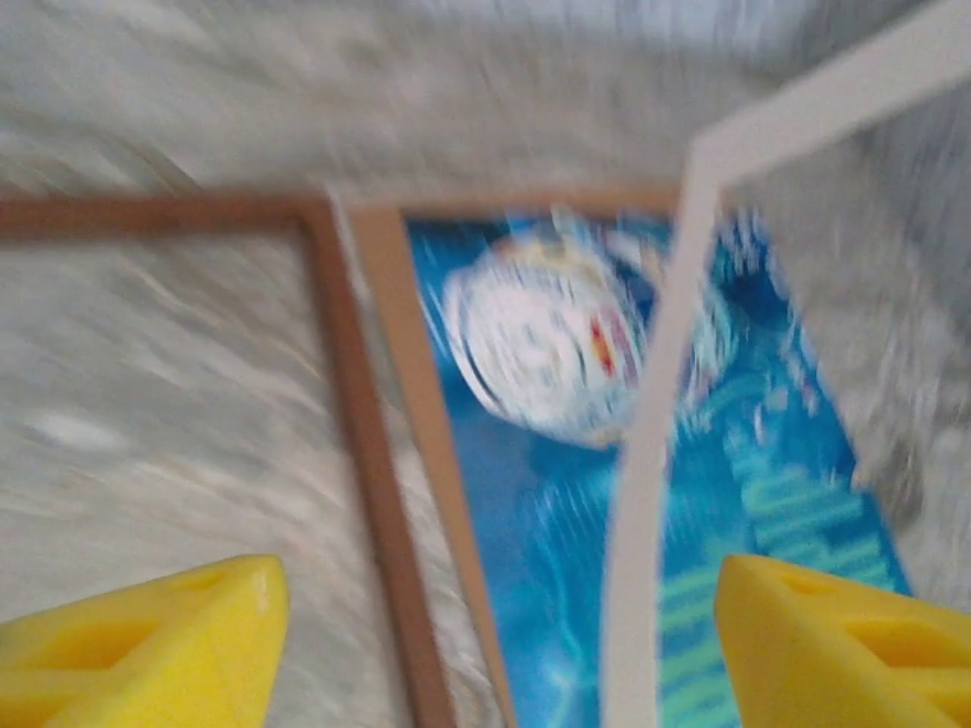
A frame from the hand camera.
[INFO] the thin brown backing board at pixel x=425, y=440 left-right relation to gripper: Left.
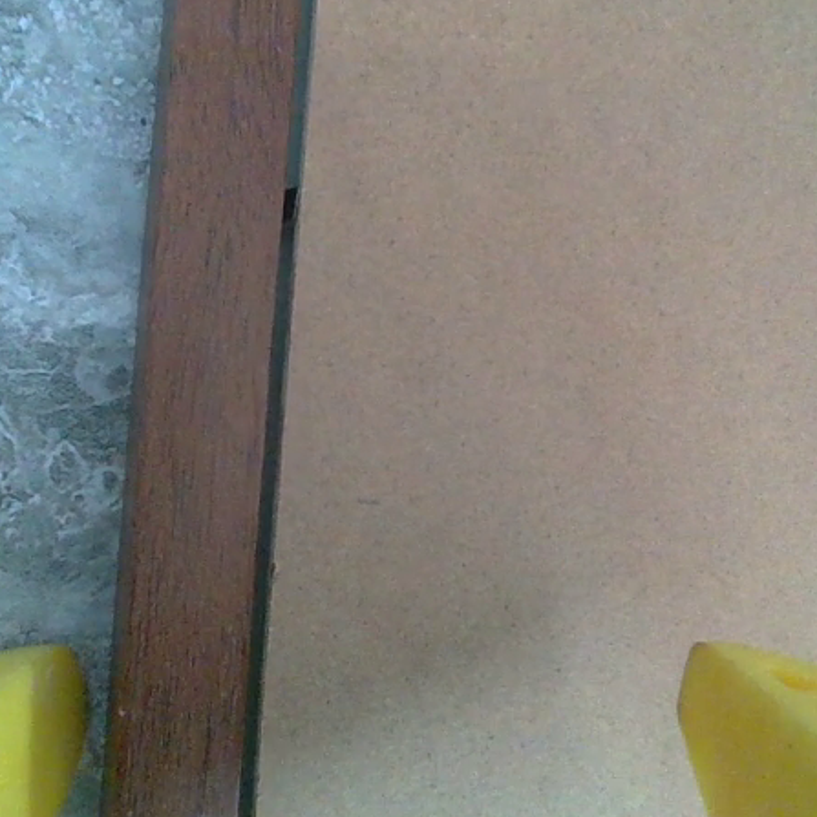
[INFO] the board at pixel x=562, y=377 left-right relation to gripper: Right.
